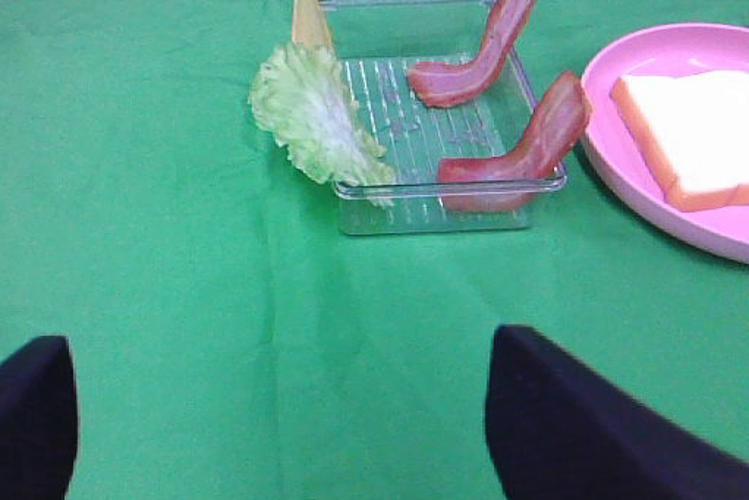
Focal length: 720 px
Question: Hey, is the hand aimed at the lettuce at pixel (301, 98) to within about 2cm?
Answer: No.

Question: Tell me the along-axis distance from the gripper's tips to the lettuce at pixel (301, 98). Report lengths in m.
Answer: 0.327m forward.

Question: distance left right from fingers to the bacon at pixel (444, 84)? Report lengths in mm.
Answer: 130mm right or so.

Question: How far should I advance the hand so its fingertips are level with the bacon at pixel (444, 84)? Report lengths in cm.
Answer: Approx. 42.3cm.

